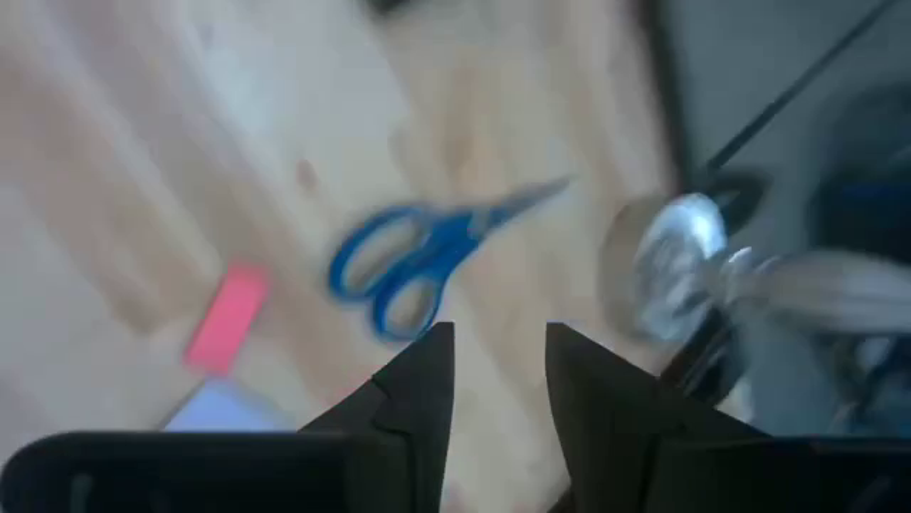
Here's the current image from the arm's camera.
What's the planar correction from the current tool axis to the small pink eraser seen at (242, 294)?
left by 11.3 cm, down by 3.7 cm

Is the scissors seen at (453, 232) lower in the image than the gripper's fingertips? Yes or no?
no

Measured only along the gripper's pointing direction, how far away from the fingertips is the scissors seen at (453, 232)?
17.1 cm

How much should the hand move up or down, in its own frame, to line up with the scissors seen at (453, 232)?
down by 2.7 cm

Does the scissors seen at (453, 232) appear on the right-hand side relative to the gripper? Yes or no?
no

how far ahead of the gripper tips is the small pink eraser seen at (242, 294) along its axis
10.3 cm

